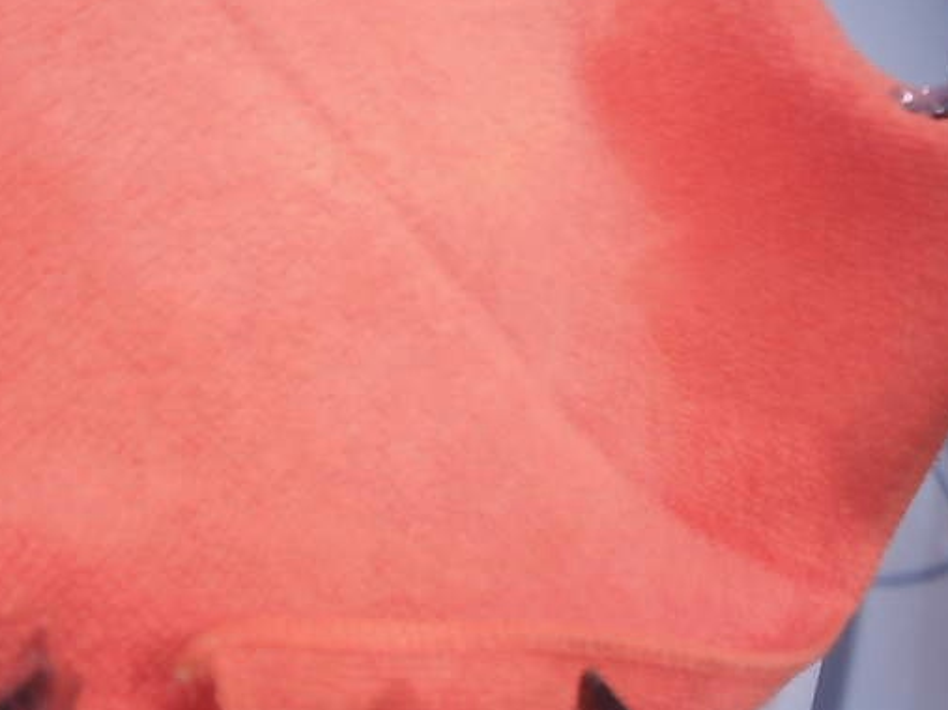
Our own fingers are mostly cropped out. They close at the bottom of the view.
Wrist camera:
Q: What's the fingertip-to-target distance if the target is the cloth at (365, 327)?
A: roughly 8.4cm
